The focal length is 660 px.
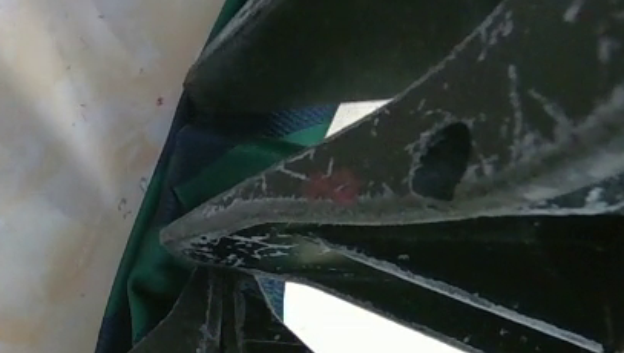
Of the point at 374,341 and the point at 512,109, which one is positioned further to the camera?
the point at 374,341

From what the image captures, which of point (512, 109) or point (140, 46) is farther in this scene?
point (140, 46)

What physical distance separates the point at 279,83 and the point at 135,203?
0.042 m

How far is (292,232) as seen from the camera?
0.105 m

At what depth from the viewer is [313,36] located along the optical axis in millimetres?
127

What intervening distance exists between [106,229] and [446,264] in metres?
0.078

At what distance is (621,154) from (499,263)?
0.048 metres

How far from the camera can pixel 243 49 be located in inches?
5.15

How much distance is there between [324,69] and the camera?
0.447 feet

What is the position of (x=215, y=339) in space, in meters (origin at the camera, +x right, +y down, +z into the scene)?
(-0.015, 0.025, 0.098)

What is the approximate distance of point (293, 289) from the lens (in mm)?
176

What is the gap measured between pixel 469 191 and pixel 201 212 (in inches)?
2.50

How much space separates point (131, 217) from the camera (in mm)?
146

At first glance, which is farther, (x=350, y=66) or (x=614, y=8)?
(x=350, y=66)

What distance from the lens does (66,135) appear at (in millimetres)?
135

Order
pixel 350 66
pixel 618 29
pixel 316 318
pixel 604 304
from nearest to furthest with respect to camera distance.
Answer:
1. pixel 618 29
2. pixel 604 304
3. pixel 350 66
4. pixel 316 318

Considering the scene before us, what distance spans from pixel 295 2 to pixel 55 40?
0.051 meters

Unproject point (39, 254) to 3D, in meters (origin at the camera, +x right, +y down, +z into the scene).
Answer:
(-0.058, 0.016, 0.134)

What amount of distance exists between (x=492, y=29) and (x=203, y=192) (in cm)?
9.8

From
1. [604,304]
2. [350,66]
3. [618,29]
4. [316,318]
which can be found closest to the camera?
[618,29]

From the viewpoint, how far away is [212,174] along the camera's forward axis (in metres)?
0.151

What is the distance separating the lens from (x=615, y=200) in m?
0.064

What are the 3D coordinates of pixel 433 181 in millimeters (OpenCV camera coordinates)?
(12, 1, 70)
